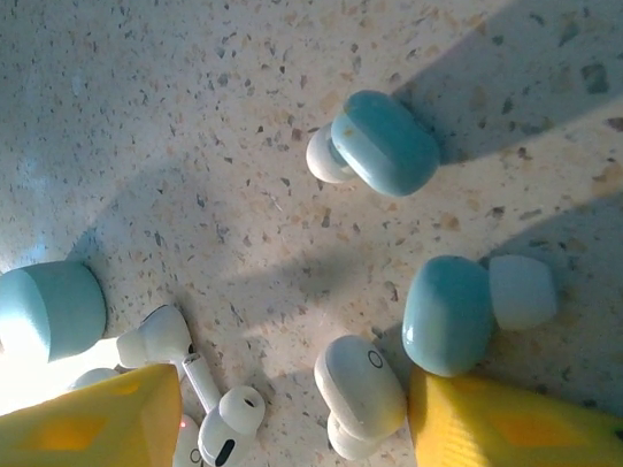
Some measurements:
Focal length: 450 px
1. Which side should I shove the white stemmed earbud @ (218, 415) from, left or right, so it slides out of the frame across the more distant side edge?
left
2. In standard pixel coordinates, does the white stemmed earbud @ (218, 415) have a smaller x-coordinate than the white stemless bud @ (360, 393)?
yes
